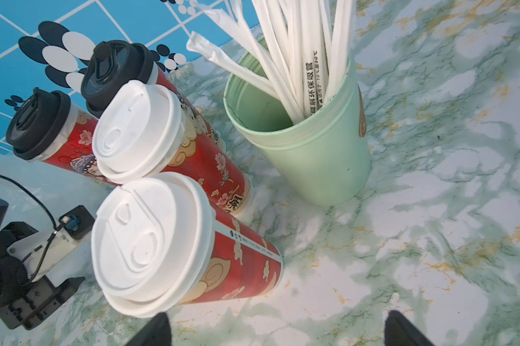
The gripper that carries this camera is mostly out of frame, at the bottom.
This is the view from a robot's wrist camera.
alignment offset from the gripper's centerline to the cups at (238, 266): 25 millimetres left, then 49 millimetres down
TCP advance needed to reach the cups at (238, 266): 80 millimetres
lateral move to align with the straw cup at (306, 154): 27 millimetres right
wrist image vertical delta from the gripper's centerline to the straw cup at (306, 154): 14 millimetres up
